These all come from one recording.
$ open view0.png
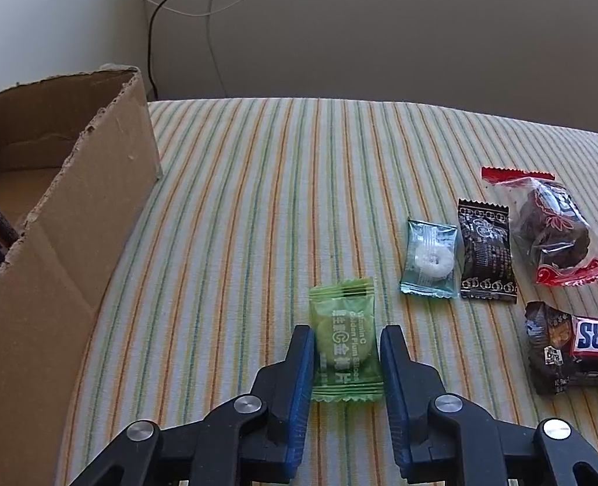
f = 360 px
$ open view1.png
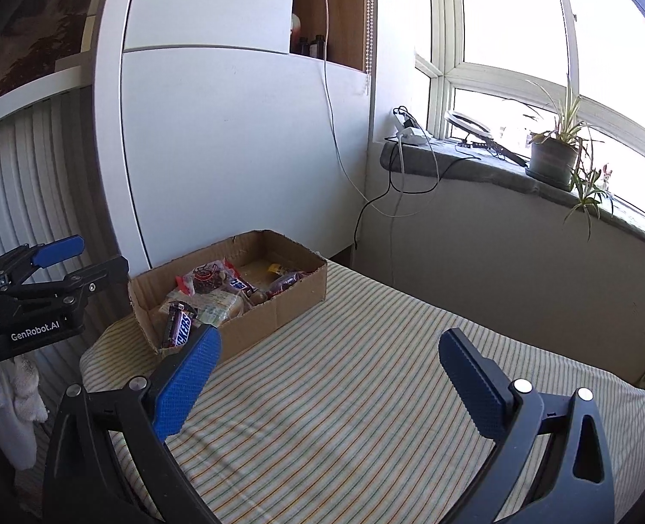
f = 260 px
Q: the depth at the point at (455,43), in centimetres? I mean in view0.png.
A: Approximately 47.9 cm.
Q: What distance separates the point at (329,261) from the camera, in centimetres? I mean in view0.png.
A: Somewhere near 15.3 cm.
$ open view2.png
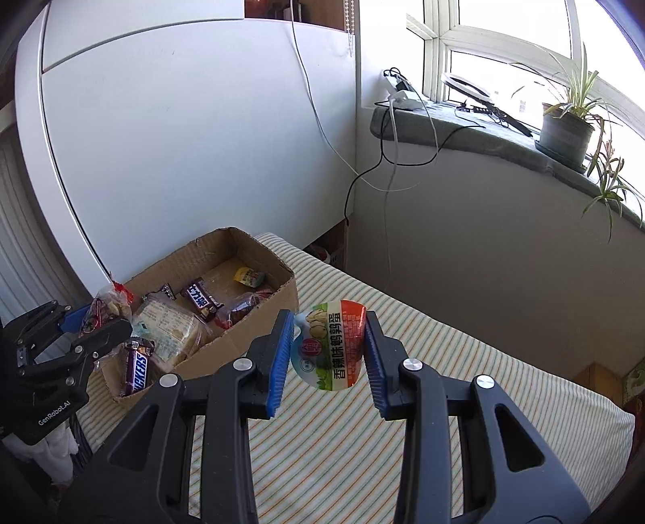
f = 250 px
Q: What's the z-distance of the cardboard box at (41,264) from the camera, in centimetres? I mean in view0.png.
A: Around 9.1 cm.
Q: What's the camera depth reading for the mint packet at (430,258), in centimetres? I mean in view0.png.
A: Its depth is about 14.6 cm.
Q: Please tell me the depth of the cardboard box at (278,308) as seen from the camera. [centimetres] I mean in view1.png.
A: The camera is 31.8 cm from the cardboard box at (278,308).
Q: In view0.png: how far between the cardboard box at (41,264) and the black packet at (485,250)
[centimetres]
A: The distance is about 17.3 cm.
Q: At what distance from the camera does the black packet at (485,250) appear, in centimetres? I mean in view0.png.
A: Its depth is about 14.5 cm.
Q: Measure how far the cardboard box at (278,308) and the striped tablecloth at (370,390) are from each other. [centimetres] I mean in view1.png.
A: Around 14.5 cm.
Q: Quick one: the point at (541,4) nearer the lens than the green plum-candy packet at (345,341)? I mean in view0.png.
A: nope
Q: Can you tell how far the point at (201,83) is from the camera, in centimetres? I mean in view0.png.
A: Somewhere near 53.0 cm.
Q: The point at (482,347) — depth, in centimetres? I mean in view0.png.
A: 12.5 cm from the camera.
